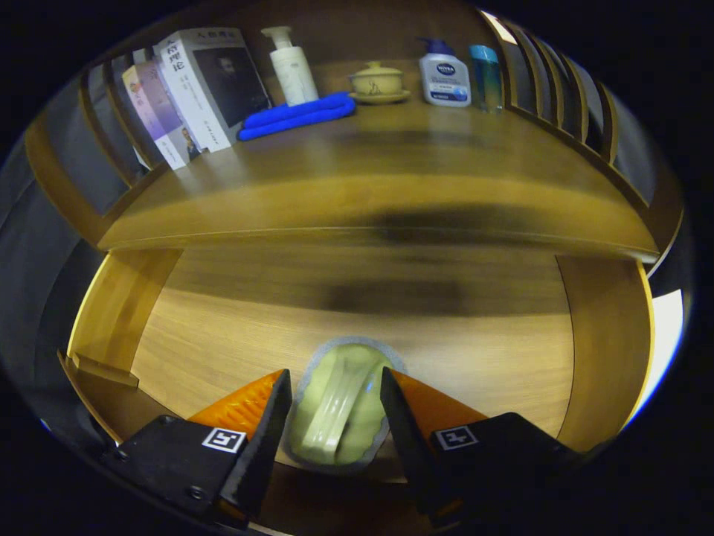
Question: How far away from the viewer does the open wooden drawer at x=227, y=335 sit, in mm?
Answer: 200 millimetres.

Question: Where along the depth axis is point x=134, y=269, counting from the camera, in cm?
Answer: 20.6 centimetres.

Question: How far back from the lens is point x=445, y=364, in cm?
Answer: 16.1 centimetres.

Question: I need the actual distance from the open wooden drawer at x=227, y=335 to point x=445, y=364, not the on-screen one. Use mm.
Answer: 194 millimetres.

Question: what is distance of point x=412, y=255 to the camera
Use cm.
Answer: 22.2 centimetres.

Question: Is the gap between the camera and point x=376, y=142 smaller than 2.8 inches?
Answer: No.

